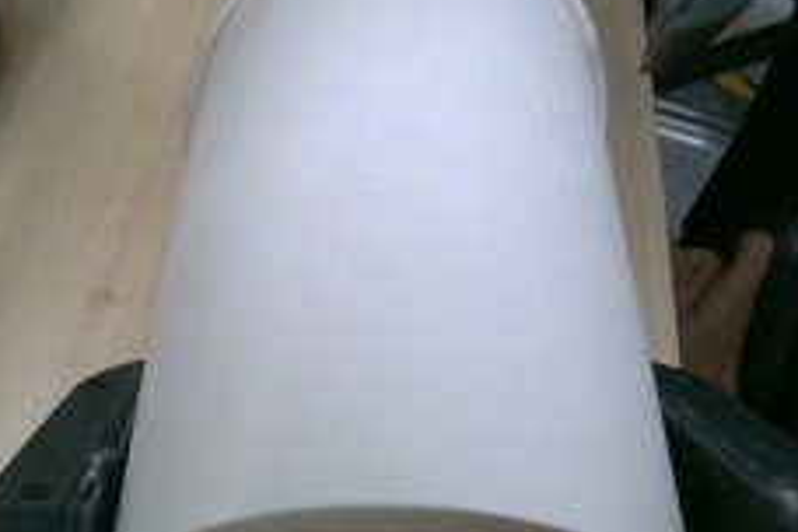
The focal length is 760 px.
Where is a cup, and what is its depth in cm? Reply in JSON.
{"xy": [397, 295], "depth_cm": 6.3}
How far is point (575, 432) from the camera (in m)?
0.061
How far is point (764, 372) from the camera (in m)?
0.283
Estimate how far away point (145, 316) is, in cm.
17.6
